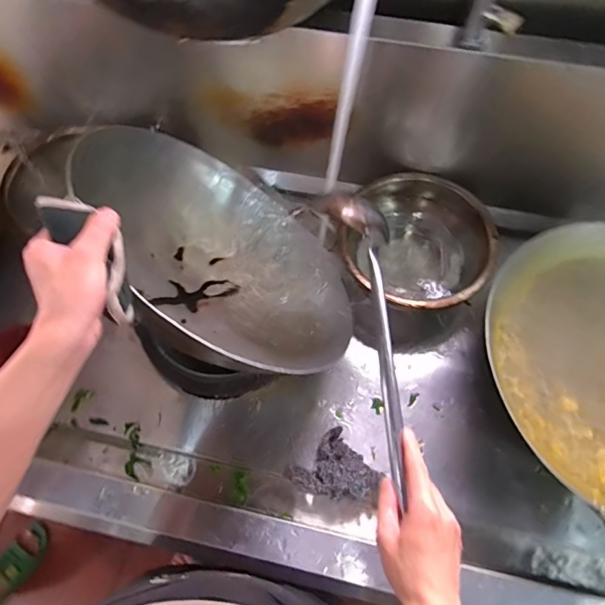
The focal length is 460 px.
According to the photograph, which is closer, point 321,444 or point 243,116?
point 321,444

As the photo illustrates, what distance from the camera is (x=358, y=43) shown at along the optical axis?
0.53 m

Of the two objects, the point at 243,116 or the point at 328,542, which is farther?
the point at 243,116

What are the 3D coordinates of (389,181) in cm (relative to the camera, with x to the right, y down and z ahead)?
(17.3, -24.0, 91.9)

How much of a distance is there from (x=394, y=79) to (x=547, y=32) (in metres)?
0.39

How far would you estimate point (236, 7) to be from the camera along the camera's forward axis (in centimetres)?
54.5

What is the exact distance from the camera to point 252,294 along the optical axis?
2.847ft

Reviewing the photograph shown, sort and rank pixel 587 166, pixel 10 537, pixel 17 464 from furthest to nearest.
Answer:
pixel 10 537
pixel 587 166
pixel 17 464

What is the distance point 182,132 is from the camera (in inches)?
38.96

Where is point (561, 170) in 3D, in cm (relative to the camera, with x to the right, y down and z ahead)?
(59.5, -30.4, 106.1)

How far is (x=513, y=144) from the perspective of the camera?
1.06 metres

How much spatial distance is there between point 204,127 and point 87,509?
74.5 centimetres

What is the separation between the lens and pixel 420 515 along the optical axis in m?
0.47

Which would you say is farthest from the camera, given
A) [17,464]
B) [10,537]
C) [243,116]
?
[10,537]

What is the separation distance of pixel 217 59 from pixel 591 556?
108.9 centimetres

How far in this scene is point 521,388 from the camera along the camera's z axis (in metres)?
0.74

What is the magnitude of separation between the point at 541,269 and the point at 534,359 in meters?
0.18

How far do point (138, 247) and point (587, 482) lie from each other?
0.79m

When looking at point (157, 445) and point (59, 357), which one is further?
point (157, 445)

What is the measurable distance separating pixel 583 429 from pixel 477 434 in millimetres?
167

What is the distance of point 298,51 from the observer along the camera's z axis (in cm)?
81.6

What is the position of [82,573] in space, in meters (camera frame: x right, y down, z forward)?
(-0.622, 0.767, 1.308)

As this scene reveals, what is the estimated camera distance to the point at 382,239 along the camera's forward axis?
64.3 cm
